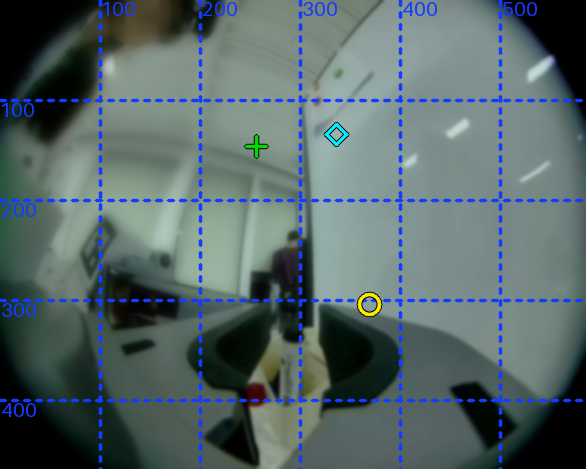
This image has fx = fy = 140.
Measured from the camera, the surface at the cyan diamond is 202 mm away.
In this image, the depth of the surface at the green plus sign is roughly 1687 mm.
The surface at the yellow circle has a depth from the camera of 132 mm.
